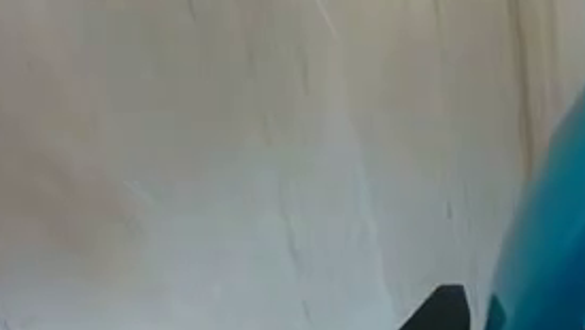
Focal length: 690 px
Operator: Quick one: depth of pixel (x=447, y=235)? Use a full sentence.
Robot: Judging by eye, pixel (x=447, y=235) is 15.5 cm from the camera.
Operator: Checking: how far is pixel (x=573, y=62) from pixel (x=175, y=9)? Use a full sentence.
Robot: Pixel (x=573, y=62) and pixel (x=175, y=9) are 7.9 cm apart.
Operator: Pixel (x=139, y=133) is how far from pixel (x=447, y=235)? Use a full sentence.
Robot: Taking depth into account, pixel (x=447, y=235) and pixel (x=139, y=133) are 7.0 cm apart.
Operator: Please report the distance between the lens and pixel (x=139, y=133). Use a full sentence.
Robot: Pixel (x=139, y=133) lies at roughly 14.4 cm from the camera.
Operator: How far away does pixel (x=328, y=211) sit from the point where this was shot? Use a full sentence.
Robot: The camera sees pixel (x=328, y=211) at a depth of 15.2 cm.
